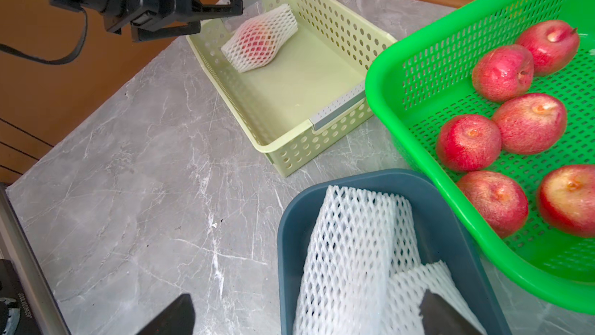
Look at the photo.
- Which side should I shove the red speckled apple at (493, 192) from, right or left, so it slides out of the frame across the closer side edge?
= left
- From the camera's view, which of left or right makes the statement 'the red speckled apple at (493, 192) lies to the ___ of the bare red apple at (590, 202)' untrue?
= right
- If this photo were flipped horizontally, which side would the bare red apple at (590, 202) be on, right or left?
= left
